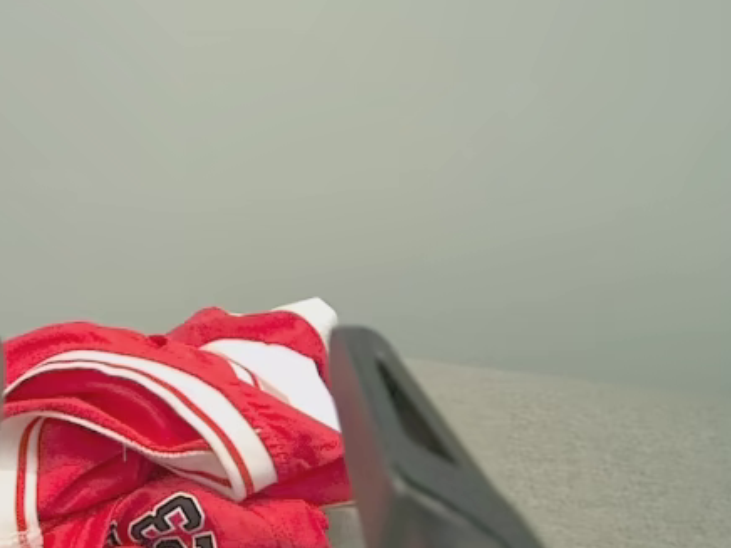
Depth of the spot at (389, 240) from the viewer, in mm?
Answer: 805 mm
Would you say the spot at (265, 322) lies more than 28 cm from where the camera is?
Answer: yes
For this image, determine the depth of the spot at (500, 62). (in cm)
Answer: 74 cm
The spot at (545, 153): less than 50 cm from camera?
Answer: no
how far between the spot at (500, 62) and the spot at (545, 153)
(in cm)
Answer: 9 cm
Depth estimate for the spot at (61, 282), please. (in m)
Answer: 0.87 m
